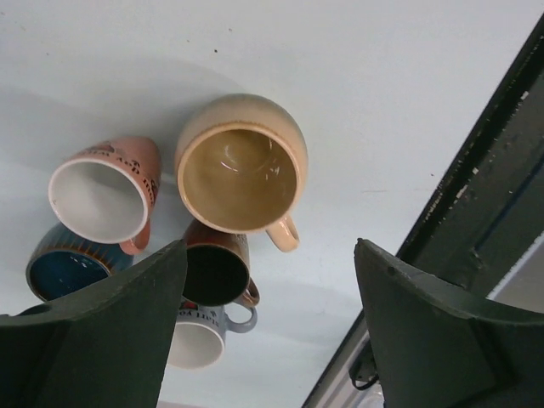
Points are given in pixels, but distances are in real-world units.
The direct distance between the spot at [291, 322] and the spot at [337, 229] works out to 150 mm.
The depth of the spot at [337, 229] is 357 mm.
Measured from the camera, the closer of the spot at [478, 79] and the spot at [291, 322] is the spot at [478, 79].
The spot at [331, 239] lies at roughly 364 mm from the camera.
